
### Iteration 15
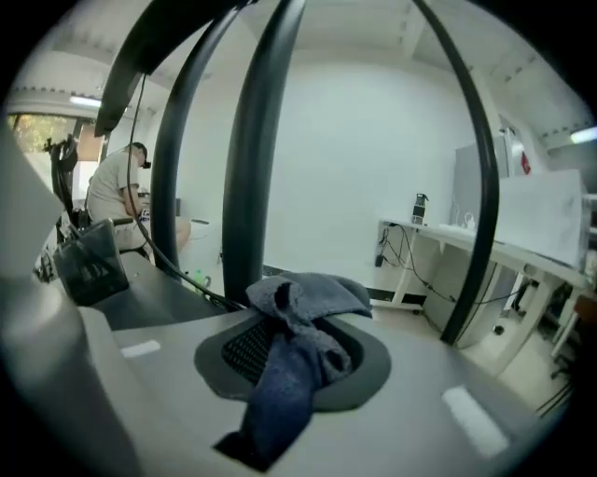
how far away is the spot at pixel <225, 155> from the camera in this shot 38.5 in

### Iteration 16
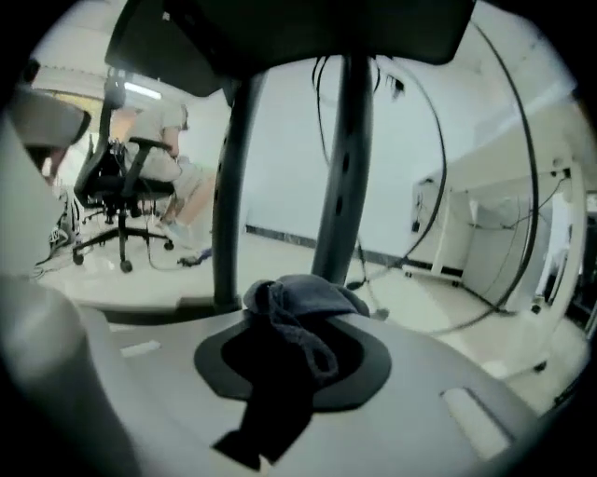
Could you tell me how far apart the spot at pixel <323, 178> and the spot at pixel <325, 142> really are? 10.7 in
